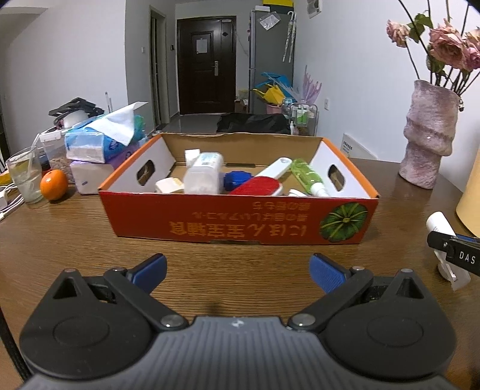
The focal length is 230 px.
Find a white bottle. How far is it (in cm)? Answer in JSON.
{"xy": [204, 178], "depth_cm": 28.6}
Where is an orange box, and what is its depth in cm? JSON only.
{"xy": [139, 213], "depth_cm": 24.2}
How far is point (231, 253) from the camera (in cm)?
25.4
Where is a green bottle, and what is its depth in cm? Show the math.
Position in the image: (305, 175)
Edges: (302, 185), (317, 173)
Span in pixels = √((317 - 302)² + (185 - 173)²) = 19 px
Physical span ≈ 3.3 cm
Distance = focal length · physical span / span in pixels = 230 · 3.3 / 19 = 39.9 cm
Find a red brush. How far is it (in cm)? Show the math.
Position in the image: (259, 186)
Edges: (239, 186), (281, 185)
Span in pixels = √((281 - 239)² + (186 - 185)²) = 42 px
Physical span ≈ 6.2 cm
Distance = focal length · physical span / span in pixels = 230 · 6.2 / 42 = 34.0 cm
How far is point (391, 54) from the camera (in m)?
0.71
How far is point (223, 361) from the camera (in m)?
0.04
